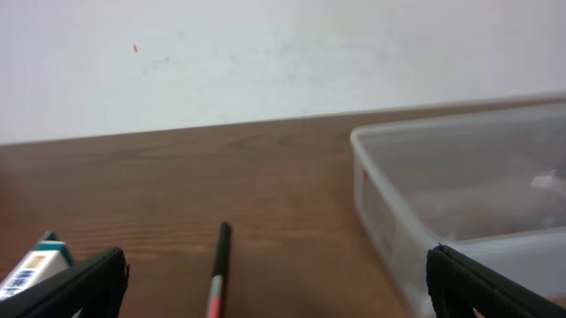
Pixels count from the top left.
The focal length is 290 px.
> depth of point (476,179)
Roughly 39.7 cm
> Compute the depth of point (468,198) in camera coordinates.
Roughly 37.2 cm
> Please tell me the depth of point (464,21) as seen from the camera.
Roughly 53.8 cm
> How far is point (80,19) from where the picture was taken?
Roughly 49.3 cm
> Which is closer to the camera if you compare point (268,304) and point (268,259)?
Point (268,304)
> Quick one: depth of point (302,240)?
Roughly 32.4 cm
